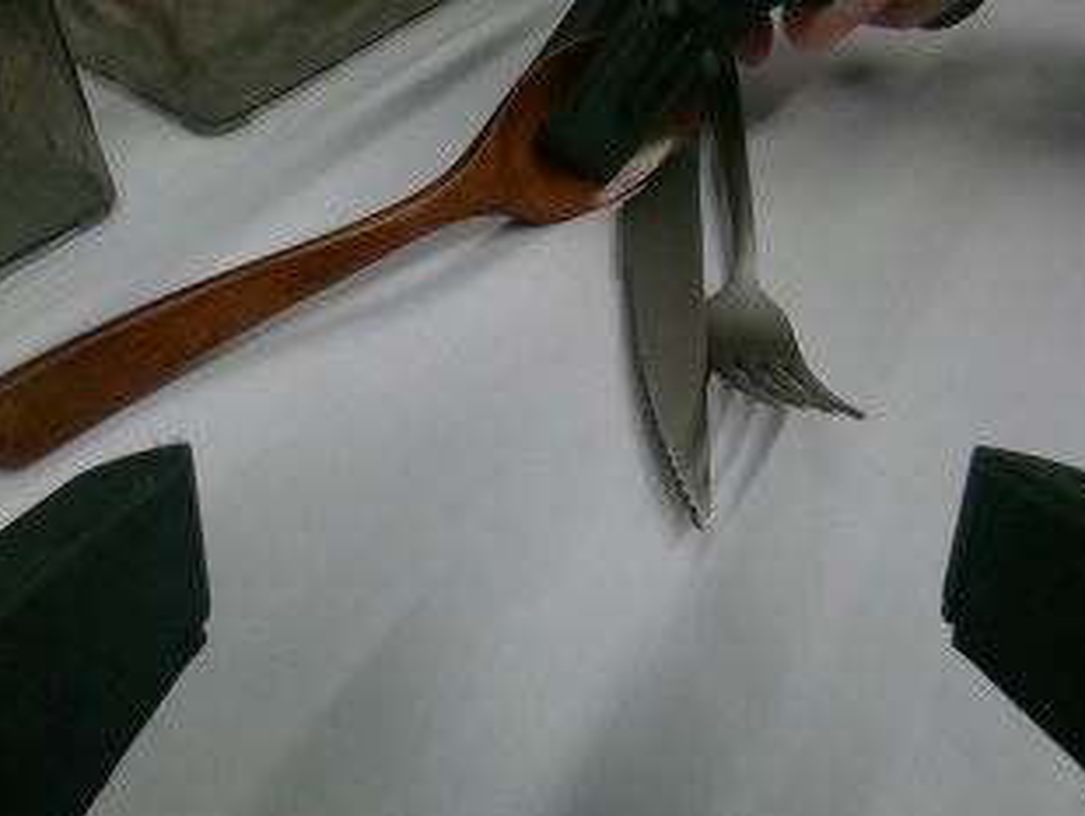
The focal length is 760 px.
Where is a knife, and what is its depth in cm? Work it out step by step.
Position in the image: (659, 218)
Endpoints: (632, 331), (705, 328)
Span in pixels = √((705 - 632)² + (331 - 328)²) = 73 px
True span ≈ 1.8 cm
Distance from the camera = focal length · true span / span in pixels = 760 · 1.8 / 73 = 18.7 cm
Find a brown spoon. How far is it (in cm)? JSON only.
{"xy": [89, 376], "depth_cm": 14.7}
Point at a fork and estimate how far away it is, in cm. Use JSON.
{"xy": [757, 358], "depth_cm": 17.5}
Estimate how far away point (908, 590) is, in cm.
15.0
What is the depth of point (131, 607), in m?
0.072
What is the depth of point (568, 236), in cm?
19.8
